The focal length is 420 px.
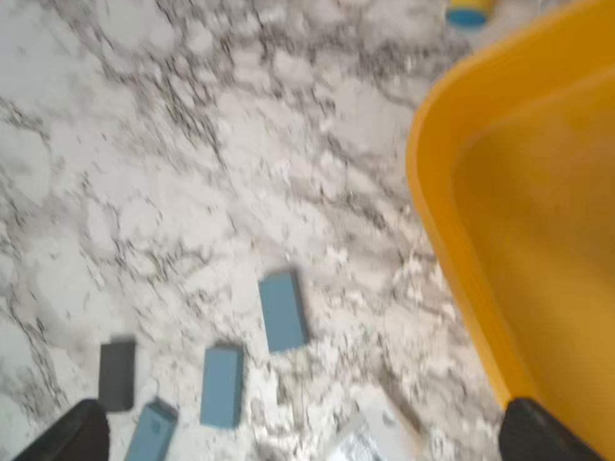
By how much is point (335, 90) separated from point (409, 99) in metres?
0.051

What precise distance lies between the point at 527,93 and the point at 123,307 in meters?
0.304

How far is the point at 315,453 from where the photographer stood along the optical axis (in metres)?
0.263

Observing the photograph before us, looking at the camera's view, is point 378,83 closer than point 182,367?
Yes

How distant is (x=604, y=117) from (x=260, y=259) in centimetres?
21.6

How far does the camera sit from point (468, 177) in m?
0.247

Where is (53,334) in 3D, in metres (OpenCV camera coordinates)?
(-0.207, 0.077, 0.344)

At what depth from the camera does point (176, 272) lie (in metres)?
0.311

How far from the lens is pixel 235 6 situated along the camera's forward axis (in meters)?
0.323

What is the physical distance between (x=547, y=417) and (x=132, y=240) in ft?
0.992

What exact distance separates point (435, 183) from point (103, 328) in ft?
0.872

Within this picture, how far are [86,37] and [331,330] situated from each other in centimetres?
33.9

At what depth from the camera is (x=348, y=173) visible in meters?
0.276

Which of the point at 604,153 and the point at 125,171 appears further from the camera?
the point at 125,171

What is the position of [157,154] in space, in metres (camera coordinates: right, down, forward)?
(-0.121, -0.058, 0.330)

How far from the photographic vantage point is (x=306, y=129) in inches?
11.39

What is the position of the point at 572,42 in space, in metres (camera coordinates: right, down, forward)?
(0.125, -0.084, 0.196)

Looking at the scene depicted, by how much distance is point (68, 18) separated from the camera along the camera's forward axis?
0.389 m

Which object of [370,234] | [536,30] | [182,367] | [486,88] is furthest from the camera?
[182,367]

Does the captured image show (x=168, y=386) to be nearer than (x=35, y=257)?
Yes

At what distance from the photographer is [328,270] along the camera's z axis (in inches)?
10.75

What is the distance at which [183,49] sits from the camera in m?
0.335

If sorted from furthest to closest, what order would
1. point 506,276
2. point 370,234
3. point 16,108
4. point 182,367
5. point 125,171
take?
point 16,108 > point 125,171 > point 182,367 > point 370,234 > point 506,276
